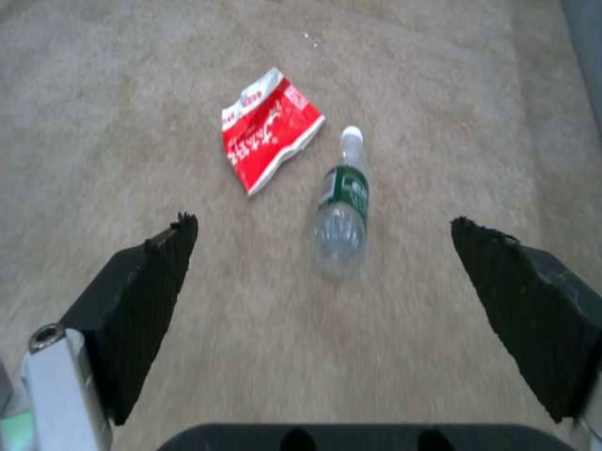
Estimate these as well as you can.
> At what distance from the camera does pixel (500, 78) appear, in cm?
I'd say 60.0 centimetres.
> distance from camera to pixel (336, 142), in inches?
That's 18.6 inches.
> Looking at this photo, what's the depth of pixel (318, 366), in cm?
It's 30.6 centimetres away.
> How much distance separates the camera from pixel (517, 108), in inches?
21.8 inches, roughly.
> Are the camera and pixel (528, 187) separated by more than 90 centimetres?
No
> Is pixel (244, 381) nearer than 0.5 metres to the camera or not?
Yes
